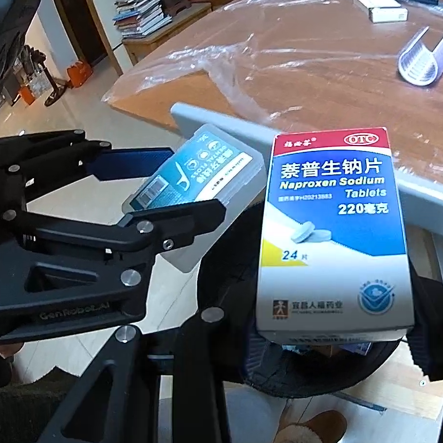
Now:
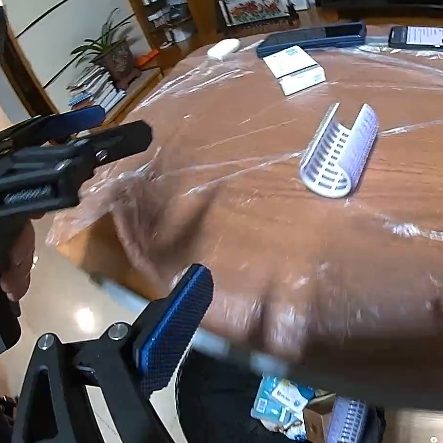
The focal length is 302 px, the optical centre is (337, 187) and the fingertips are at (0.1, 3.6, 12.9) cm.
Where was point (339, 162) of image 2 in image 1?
[425, 64]
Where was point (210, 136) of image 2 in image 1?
[303, 34]
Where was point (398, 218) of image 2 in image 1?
out of view
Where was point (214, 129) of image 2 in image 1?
[308, 31]
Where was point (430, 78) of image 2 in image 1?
out of view
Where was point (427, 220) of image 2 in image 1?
out of view
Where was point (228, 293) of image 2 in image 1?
[325, 127]
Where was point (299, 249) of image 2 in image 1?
[390, 110]
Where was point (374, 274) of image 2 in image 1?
out of view
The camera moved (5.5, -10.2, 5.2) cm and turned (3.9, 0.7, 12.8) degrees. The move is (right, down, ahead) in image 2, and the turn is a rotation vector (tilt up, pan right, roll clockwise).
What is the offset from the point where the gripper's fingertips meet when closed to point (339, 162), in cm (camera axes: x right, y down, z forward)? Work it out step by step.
In image 1: (425, 64)
Lens distortion: too large to triangulate
Depth by eye ≈ 22.0 cm
Right of the camera = (x - centre x) × depth / focal length = (339 - 337) × 22.0 / 302 = 0.1 cm
Down from the camera = (y - centre y) × depth / focal length = (162 - 187) × 22.0 / 302 = -1.8 cm
Offset = (right, down, depth) - fingertips = (0.1, -1.8, 22.0) - (0.1, 3.6, 12.9) = (0.0, -5.4, 9.1) cm
Would closing now pinch that exact spot? no
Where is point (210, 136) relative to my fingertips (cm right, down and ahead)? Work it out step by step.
In image 1: (303, 34)
Lens distortion: too large to triangulate
Depth by eye ≈ 32.0 cm
Right of the camera ≈ -14.5 cm
Down from the camera ≈ -5.9 cm
Offset = (right, down, depth) - fingertips = (-14.5, -5.9, 32.0) - (0.1, 3.6, 12.9) = (-14.6, -9.5, 19.1) cm
Would closing now pinch that exact spot? no
